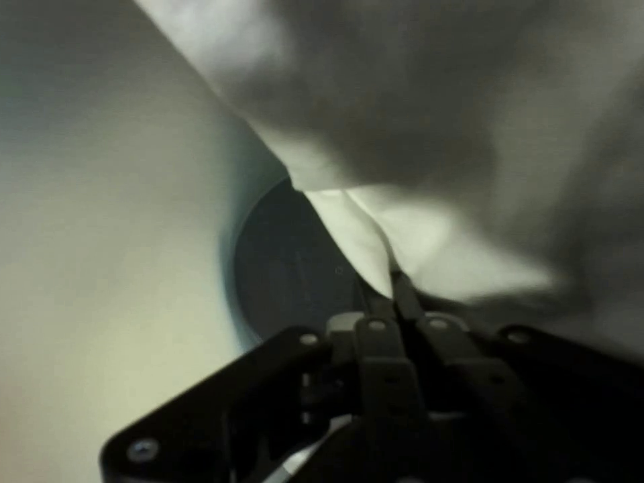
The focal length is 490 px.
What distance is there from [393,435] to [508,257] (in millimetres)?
100

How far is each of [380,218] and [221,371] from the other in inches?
3.33

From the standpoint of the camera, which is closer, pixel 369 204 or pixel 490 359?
pixel 490 359

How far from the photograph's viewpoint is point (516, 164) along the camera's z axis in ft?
0.548

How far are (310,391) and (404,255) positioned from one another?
6.9cm

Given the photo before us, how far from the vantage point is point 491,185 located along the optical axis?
168 millimetres

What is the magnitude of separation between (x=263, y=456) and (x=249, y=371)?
18 millimetres

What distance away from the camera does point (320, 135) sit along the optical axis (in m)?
0.168

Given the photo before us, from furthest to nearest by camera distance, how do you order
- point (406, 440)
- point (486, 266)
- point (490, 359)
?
point (486, 266)
point (490, 359)
point (406, 440)

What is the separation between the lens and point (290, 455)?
11.4 centimetres

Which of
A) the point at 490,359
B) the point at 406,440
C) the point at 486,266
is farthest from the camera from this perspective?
the point at 486,266

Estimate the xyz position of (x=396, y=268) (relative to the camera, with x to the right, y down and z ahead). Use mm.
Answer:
(26, 10, 175)

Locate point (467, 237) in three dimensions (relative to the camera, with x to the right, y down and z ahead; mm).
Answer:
(48, -1, 167)

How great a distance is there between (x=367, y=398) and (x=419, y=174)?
0.312 ft

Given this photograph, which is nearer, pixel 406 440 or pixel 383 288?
pixel 406 440

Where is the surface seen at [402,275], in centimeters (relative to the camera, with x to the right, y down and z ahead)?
(2.6, 1.1, 16.4)

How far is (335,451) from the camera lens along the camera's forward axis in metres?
0.088

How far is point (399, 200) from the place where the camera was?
0.169 m

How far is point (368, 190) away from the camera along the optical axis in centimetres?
17.0

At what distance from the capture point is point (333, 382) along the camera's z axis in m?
0.123

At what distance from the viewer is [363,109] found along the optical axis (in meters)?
0.168

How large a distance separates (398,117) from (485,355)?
8.8cm

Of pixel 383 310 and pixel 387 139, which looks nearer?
pixel 383 310
